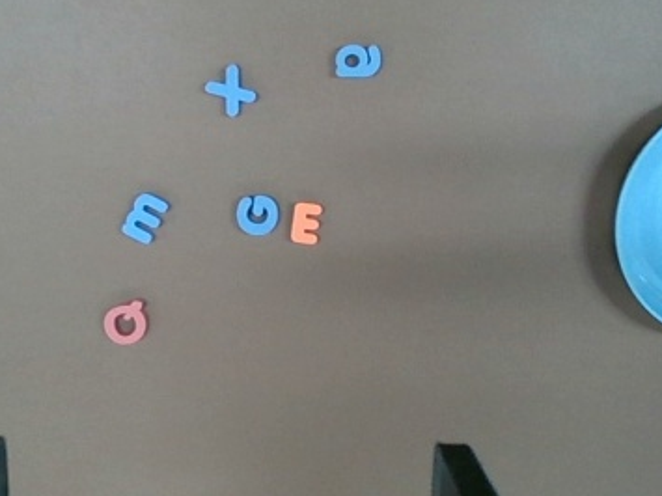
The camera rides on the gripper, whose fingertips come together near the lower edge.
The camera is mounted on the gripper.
Distance between end-effector fingertips and the orange letter @ (304, 220), in inches? Answer in a sentence.
The distance separating the orange letter @ (304, 220) from the fingertips is 16.1 inches.
How far would my fingertips travel in a straight line to get to the small blue letter @ (146, 211), in inches? Answer in a sentence.
Measured at the fingertips, my distance to the small blue letter @ (146, 211) is 16.2 inches.
